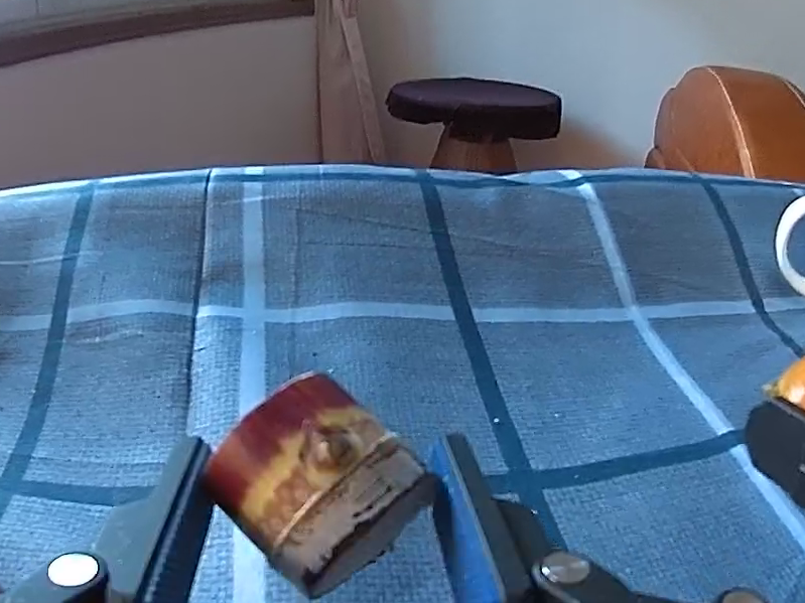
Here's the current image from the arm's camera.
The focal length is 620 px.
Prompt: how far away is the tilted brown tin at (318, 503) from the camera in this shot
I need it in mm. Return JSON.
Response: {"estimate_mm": 93}

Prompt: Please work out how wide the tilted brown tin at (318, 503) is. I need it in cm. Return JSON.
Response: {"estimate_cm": 3.3}

